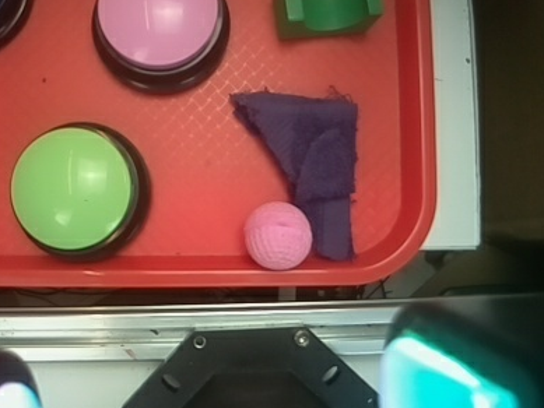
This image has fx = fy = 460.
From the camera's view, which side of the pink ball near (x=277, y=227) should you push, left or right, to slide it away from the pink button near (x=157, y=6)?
left

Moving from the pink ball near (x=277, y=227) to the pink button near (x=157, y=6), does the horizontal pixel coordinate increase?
no

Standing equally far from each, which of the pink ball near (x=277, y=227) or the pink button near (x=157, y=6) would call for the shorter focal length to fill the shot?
the pink button

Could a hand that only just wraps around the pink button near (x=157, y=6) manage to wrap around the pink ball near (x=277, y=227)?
yes

